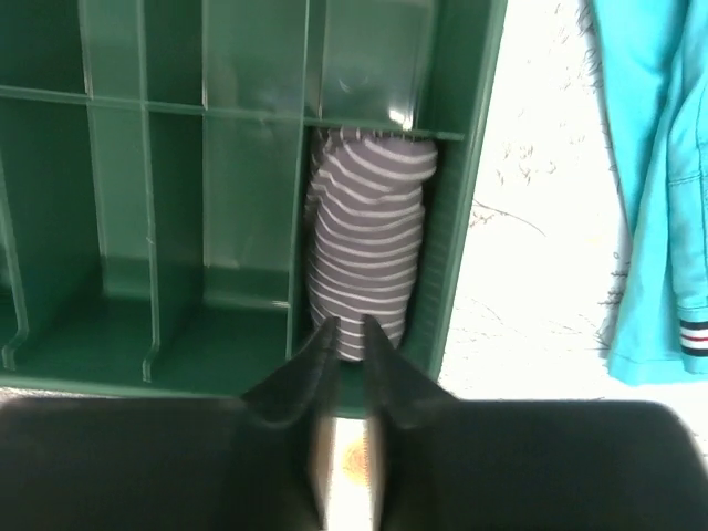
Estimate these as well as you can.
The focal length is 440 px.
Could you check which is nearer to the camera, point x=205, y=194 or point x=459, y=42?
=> Point x=459, y=42, I think.
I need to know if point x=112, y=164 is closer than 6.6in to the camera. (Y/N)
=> N.
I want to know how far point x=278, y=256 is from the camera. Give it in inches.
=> Roughly 9.8in from the viewpoint.
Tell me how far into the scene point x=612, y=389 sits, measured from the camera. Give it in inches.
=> It's 11.0in away.
